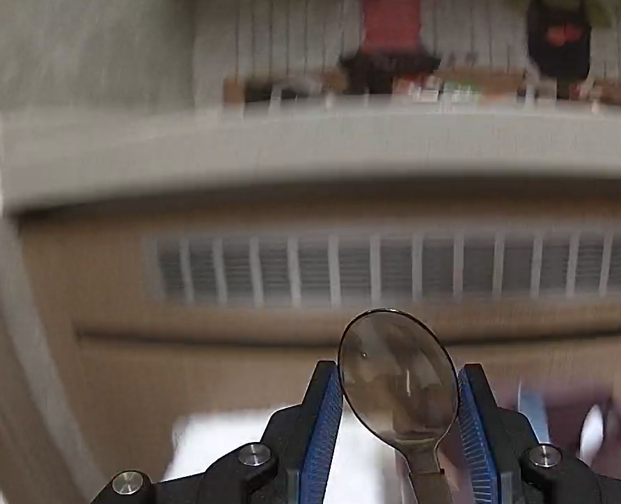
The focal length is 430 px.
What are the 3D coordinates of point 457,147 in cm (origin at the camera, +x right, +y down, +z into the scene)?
(11.4, -8.4, 32.0)

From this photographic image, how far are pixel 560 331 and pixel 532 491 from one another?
372 millimetres

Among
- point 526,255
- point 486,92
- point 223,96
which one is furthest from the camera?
point 223,96

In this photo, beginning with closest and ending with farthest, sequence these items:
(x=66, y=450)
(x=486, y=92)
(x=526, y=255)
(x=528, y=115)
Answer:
(x=528, y=115), (x=526, y=255), (x=66, y=450), (x=486, y=92)

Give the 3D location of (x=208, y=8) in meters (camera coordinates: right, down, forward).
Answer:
(-0.267, -0.568, 0.881)

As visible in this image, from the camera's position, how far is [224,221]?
1.310 ft

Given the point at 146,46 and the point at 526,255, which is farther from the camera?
the point at 146,46

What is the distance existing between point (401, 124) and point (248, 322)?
9.42 inches

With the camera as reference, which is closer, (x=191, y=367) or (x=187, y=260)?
(x=187, y=260)

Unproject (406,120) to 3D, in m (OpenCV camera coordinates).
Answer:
(0.073, -0.104, 0.320)

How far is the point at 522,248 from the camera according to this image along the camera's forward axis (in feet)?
1.162

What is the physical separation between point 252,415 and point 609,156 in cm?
45.2

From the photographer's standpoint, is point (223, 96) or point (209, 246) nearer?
point (209, 246)

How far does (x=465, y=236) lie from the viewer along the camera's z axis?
361mm

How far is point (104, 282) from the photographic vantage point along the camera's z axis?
44.7 centimetres

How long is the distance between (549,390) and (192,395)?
0.379m

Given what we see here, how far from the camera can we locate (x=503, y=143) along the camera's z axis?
0.311m

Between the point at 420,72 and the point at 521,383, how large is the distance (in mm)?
695

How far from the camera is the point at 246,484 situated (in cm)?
7.4

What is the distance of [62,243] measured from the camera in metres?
0.447

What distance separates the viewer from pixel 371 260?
38.3 cm

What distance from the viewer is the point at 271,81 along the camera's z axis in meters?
0.907

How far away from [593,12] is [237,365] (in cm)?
101.3
